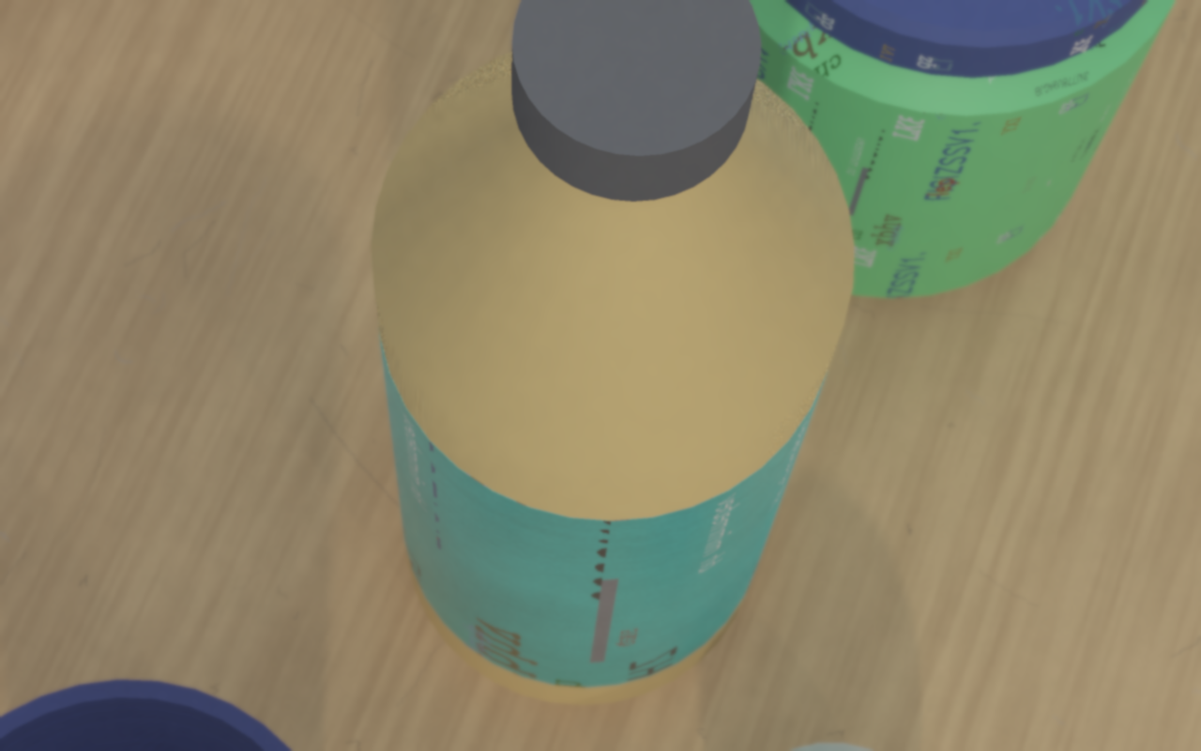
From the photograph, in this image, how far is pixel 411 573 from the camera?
473mm

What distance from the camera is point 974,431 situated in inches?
19.43

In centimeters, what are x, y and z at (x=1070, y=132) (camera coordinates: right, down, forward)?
(8.5, -4.4, 44.1)

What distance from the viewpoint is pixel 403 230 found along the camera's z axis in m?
0.340

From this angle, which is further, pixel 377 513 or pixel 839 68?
pixel 377 513

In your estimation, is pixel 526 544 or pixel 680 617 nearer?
pixel 526 544

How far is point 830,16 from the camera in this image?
0.410 m

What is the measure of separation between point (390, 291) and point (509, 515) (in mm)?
43

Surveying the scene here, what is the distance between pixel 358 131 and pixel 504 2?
4.3 centimetres

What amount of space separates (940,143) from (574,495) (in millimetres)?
119

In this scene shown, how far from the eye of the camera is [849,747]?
438 mm

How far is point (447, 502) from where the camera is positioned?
38.2cm

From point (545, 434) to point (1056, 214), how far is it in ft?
0.633

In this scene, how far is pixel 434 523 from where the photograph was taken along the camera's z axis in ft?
1.313

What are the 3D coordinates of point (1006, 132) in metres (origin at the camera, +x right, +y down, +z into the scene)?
(0.071, -0.043, 0.428)

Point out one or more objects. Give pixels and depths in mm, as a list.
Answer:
- bottle [603, 339]: 322 mm

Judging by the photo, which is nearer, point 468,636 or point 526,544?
point 526,544

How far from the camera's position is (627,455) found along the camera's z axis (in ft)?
1.101
